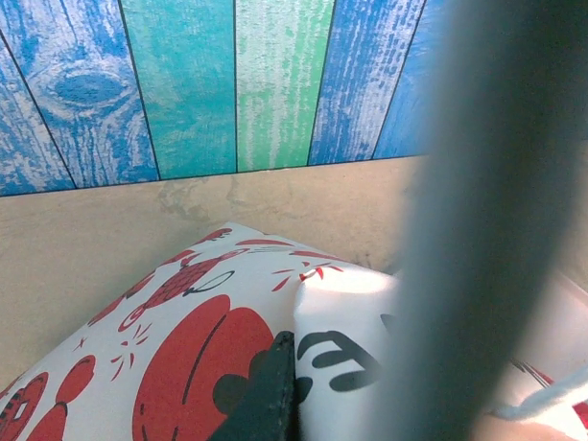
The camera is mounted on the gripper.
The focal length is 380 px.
Q: the depth at the spot at pixel (320, 324)?
A) 9 cm
B) 40 cm
C) 4 cm
D) 19 cm
A: A
Q: Compute the norm of the vector from the spot at pixel (311, 203) to the spot at pixel (22, 30).
A) 62 cm
B) 31 cm
C) 16 cm
A: B
Q: For my depth test, please say which of the spot at pixel (22, 30) and the spot at pixel (311, 203) is the farther object.
A) the spot at pixel (311, 203)
B) the spot at pixel (22, 30)
A: A
Q: Find the depth of the spot at pixel (434, 127).
A) 18 cm
B) 49 cm
C) 30 cm
A: B
